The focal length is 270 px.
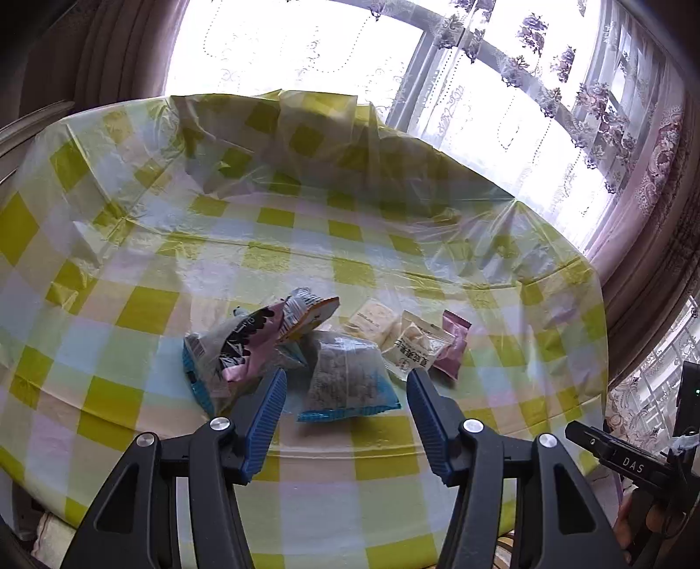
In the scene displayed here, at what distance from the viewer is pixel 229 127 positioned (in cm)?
38.5

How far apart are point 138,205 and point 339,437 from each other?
383mm

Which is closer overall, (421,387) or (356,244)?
(421,387)

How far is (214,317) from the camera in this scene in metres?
0.232

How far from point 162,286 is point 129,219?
140mm

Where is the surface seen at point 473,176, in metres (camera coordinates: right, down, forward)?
(0.294, -0.289, 0.521)

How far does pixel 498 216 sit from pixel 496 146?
294mm

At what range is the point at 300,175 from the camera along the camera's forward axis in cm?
47.4

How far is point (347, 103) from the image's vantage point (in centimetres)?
41.1

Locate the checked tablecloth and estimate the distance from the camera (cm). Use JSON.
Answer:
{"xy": [393, 464], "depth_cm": 18.6}

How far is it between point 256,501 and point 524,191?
1024 millimetres

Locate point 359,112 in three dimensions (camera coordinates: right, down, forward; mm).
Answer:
(28, -368, 428)

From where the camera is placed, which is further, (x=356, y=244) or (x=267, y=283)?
(x=356, y=244)

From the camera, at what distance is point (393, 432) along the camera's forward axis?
0.207m

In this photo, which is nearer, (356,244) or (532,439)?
(532,439)

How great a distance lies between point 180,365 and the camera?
188mm

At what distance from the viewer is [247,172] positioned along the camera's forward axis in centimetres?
42.0

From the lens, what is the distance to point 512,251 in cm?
46.1
